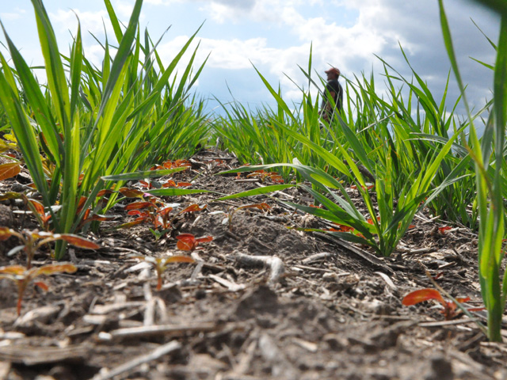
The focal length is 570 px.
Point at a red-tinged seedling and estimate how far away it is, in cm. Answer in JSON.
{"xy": [439, 298], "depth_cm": 36.8}
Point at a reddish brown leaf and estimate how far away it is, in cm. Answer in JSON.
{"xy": [422, 297], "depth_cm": 37.2}
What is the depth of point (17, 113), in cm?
42.1
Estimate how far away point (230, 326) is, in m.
0.300
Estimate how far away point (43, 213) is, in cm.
42.8
